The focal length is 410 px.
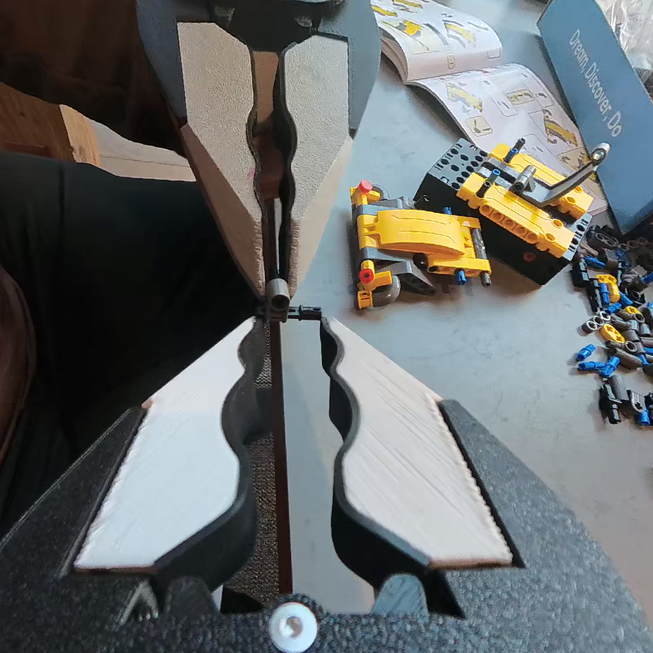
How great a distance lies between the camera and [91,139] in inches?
40.83

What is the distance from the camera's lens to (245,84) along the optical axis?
154 mm

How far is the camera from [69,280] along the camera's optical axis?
0.323 metres

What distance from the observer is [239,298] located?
1.185ft

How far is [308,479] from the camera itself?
0.179m

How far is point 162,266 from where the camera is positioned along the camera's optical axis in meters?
0.351

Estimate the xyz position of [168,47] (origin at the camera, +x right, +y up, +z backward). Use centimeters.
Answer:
(-5.6, 9.6, -15.0)

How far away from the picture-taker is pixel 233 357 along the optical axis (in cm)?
11.0

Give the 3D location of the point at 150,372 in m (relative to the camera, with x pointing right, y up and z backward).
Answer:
(-0.146, -0.040, -0.325)

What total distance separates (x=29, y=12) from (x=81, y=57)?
3.2cm

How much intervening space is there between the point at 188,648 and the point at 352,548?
33 millimetres

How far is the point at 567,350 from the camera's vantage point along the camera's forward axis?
263 mm

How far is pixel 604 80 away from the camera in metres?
0.389

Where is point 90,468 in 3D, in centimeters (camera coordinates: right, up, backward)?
(-4.5, -2.7, -7.3)

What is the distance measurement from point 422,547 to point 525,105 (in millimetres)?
432

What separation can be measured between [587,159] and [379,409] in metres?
0.394
